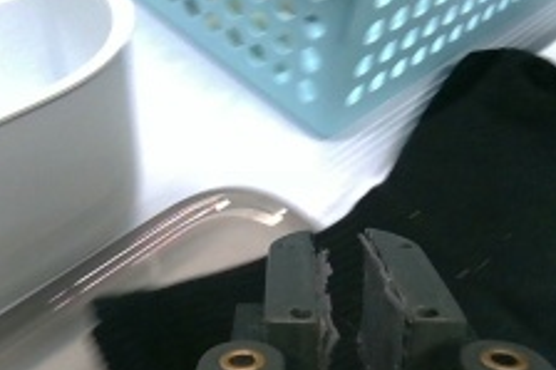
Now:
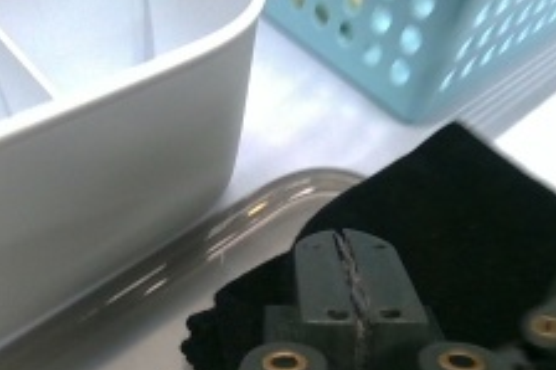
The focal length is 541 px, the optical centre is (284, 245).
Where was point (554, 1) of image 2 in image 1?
[466, 10]
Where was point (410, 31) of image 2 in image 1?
[308, 50]
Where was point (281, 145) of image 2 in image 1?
[196, 164]
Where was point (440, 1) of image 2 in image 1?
[329, 22]
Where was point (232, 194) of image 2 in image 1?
[142, 215]
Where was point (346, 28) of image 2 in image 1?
[257, 49]
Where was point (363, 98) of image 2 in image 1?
[281, 114]
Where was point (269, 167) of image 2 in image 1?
[181, 187]
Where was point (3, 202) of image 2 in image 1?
out of view
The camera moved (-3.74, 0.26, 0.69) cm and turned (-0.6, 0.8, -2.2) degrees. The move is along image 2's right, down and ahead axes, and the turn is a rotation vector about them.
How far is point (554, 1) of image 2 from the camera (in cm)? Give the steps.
Same point in image 1: (466, 10)
Lens distortion: small
Without the rotation = (466, 10) rotated by (0.6, -0.8, 2.2) degrees = (467, 11)
Parallax in x = 467 - 554 = -87 px
Pixels from centre = 467 - 284 = 183 px
Depth = (focal length * move right - pixels from centre * move ahead) / parallax = (541 * (-3.74) - 183 * 0.69) / (-87) = (-2023.34 - 126.27) / (-87) = -2149.61 / (-87) = 24.7 cm
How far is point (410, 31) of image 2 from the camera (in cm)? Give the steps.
Same point in image 1: (308, 50)
Lens distortion: small
Without the rotation = (308, 50) rotated by (0.6, -0.8, 2.2) degrees = (308, 45)
Parallax in x = 308 - 410 = -102 px
Pixels from centre = 308 - 284 = 24 px
Depth = (focal length * move right - pixels from centre * move ahead) / parallax = (541 * (-3.74) - 24 * 0.69) / (-102) = (-2023.34 - 16.56) / (-102) = -2039.9 / (-102) = 20.0 cm
